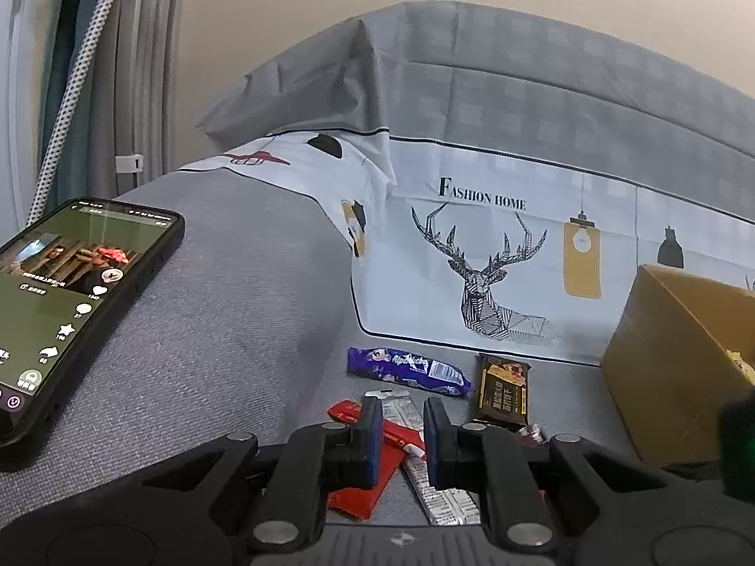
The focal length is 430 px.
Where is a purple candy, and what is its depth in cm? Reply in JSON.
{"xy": [386, 364], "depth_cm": 38.5}
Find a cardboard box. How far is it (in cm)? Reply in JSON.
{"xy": [670, 372], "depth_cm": 33.2}
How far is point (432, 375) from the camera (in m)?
0.382
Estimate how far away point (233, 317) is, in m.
0.190
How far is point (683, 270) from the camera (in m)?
0.590
